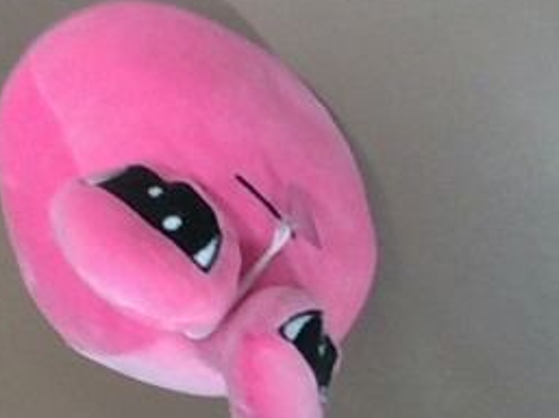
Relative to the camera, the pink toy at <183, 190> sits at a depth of 27.5 cm.
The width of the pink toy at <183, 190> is 17.7 cm.
